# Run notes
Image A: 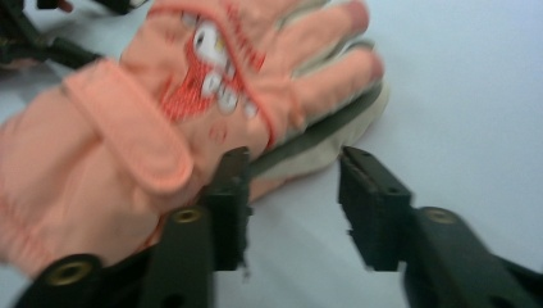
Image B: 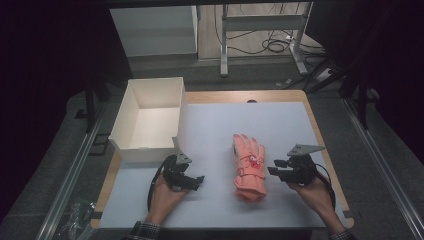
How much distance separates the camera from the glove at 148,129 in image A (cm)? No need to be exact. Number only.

10

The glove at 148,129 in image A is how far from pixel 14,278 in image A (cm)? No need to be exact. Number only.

16

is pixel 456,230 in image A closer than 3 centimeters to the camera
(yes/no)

no

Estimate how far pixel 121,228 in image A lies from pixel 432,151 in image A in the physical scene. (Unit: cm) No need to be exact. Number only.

18

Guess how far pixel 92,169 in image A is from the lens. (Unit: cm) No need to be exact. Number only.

10

